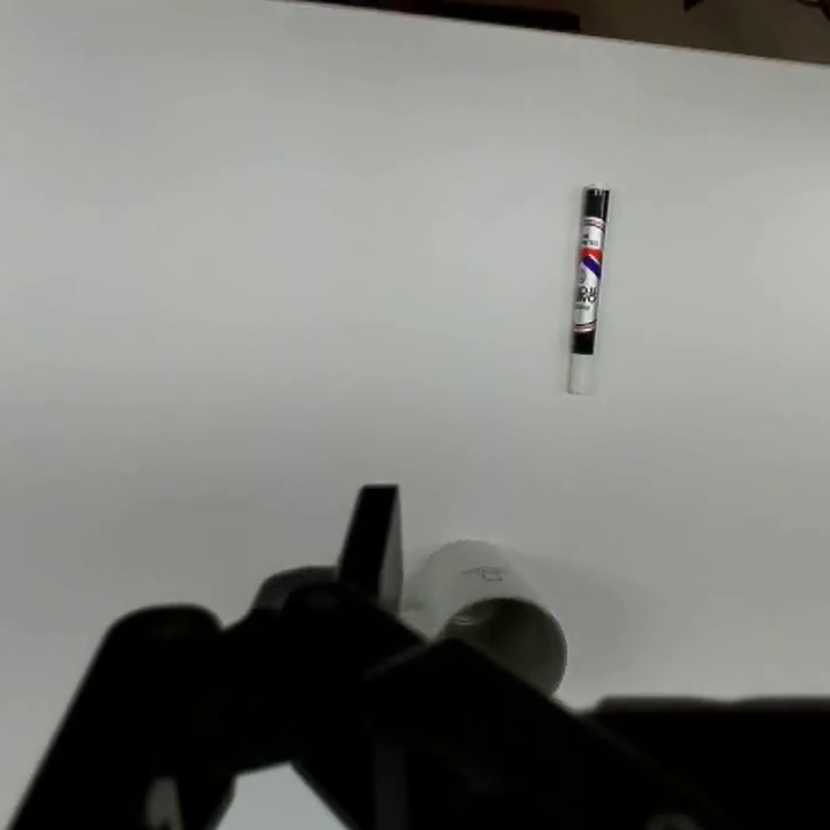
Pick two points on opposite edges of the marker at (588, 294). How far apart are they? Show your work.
Real size ≈ 14.9 cm
Opposite edges: (581, 394), (596, 185)
Size in pixels = √((596 - 581)² + (394 - 185)²) = 210 px
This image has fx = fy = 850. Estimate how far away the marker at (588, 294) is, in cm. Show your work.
Depth = focal length × real size / size in pixels = 850 × 14.9 / 210 = 60.3 cm
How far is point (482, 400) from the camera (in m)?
0.61
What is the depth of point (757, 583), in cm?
67.3
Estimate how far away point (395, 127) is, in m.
0.57
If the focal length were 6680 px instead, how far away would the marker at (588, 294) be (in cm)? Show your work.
Depth = focal length × real size / size in pixels = 6680 × 14.9 / 210 = 474.0 cm
